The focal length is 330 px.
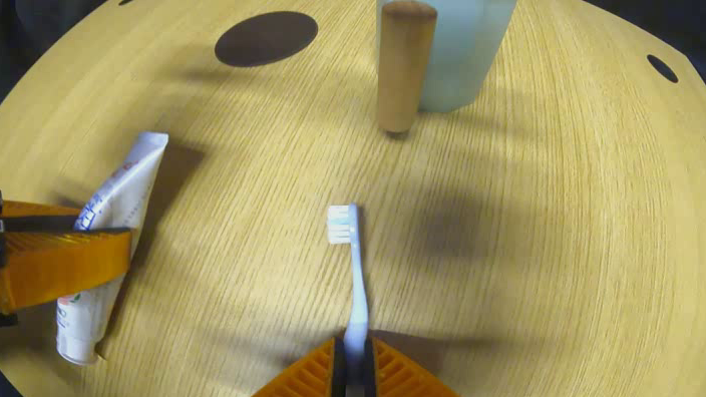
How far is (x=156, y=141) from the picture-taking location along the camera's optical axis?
0.154 metres

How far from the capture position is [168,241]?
0.176 meters

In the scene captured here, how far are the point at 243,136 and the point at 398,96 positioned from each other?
11.1 centimetres

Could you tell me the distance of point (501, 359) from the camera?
0.471 feet

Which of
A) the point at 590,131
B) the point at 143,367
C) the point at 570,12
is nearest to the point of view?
the point at 143,367

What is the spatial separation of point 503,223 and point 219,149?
0.191 meters

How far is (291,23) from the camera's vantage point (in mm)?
260

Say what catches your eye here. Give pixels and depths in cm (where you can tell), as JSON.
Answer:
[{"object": "toothbrush", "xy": [359, 308], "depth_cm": 14.9}, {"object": "cup", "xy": [452, 30]}, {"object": "coaster", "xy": [266, 38], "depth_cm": 25.2}]

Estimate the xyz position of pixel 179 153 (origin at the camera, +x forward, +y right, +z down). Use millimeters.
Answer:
(202, -123, -37)

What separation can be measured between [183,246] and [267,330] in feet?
0.256

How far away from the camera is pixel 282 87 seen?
0.223m

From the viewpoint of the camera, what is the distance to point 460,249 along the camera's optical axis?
0.171m

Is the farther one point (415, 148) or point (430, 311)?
point (415, 148)

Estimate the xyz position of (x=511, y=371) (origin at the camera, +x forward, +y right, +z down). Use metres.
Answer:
(0.140, 0.091, 0.110)

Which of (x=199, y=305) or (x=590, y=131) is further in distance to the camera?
(x=590, y=131)

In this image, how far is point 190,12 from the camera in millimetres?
294

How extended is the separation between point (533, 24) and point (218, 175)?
34.8 centimetres

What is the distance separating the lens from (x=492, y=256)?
16.9 centimetres
